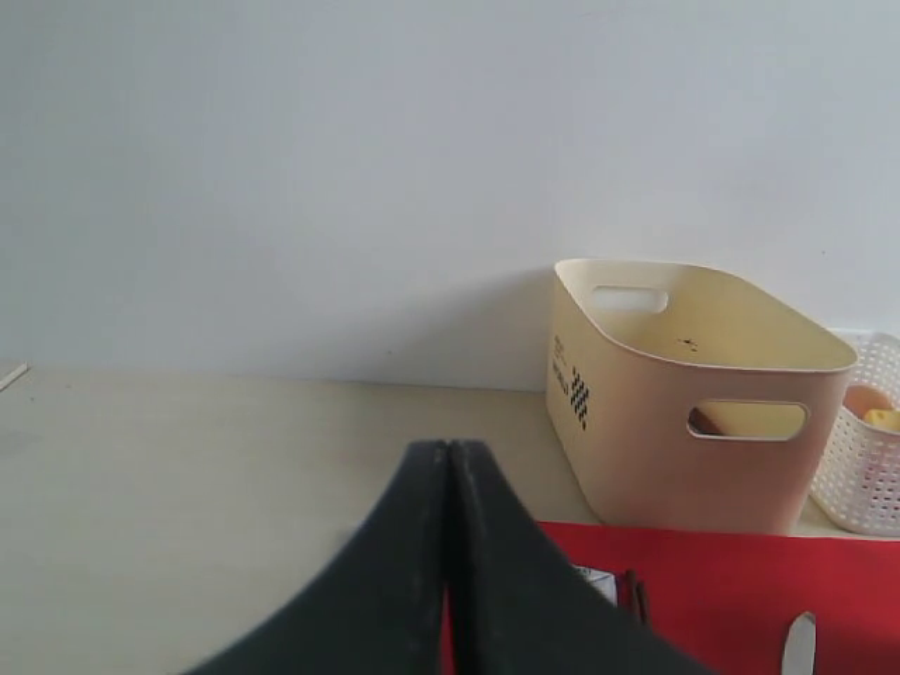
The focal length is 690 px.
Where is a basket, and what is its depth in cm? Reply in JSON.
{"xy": [682, 341], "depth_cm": 66.9}
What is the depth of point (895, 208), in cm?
62.6
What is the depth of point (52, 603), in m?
0.391
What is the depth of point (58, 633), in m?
0.372
